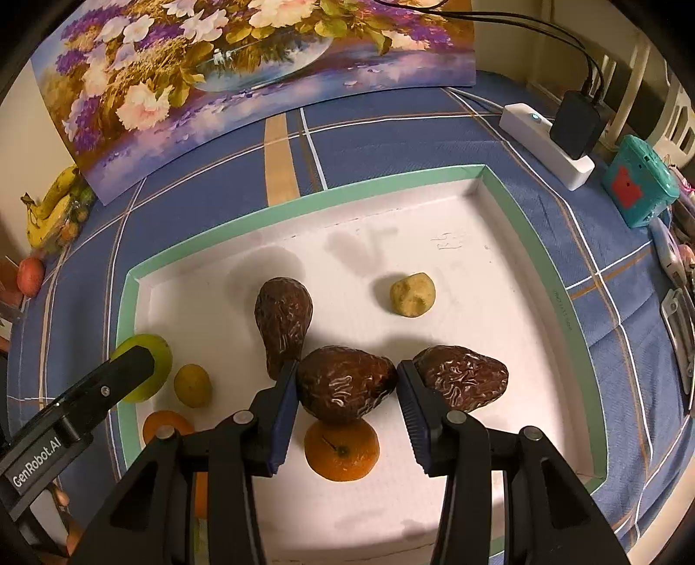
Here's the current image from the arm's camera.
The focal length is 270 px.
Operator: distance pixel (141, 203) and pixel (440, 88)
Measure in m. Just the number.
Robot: 0.412
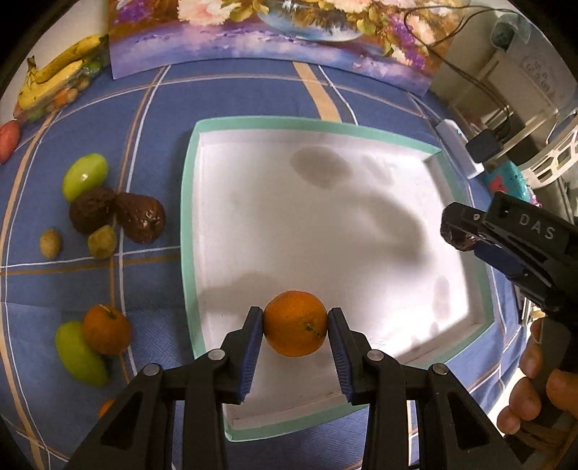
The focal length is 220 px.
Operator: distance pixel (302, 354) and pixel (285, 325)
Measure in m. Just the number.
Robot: 0.022
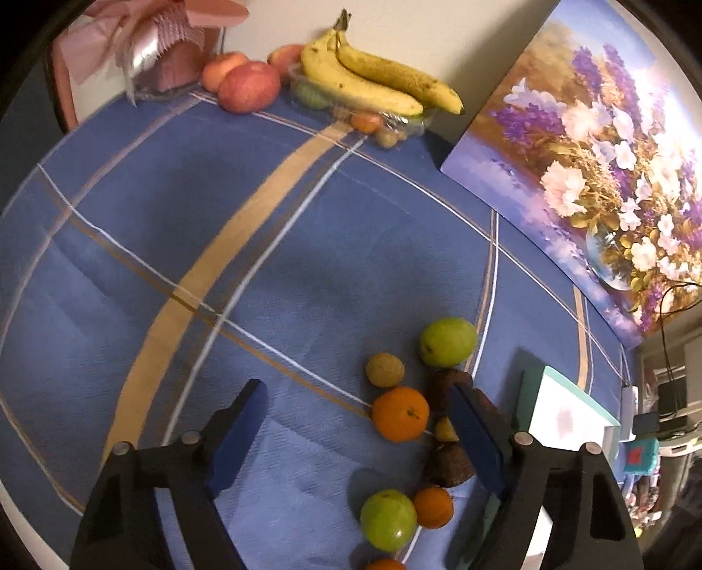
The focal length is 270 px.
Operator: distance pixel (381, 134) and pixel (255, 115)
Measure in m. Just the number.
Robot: 0.155
